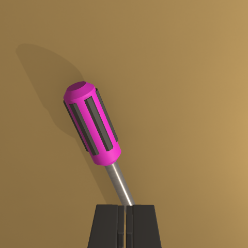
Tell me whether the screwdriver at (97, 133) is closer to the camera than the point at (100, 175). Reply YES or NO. YES
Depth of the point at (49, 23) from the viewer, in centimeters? The camera is 15.7 cm from the point at (49, 23).
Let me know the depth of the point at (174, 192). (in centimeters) Depth: 20.4 cm.
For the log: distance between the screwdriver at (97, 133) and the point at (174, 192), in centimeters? Just about 6.8 cm.
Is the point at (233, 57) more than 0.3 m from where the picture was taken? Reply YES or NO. NO
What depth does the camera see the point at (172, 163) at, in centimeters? Depth: 19.3 cm.
